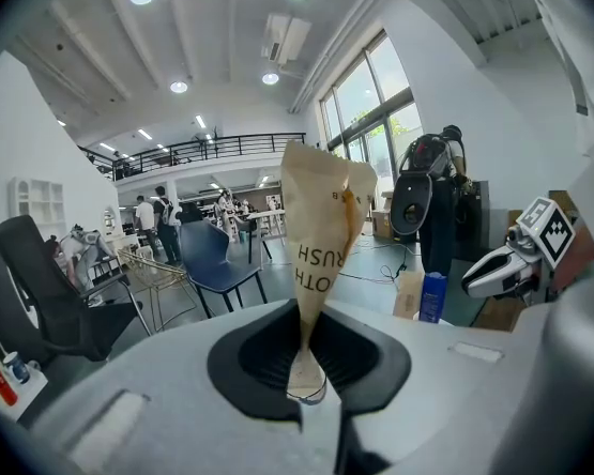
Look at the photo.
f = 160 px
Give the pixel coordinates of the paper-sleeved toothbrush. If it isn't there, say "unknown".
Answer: (x=319, y=231)
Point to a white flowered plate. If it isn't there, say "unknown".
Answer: unknown
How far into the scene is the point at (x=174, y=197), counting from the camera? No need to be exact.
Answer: 4.6 meters
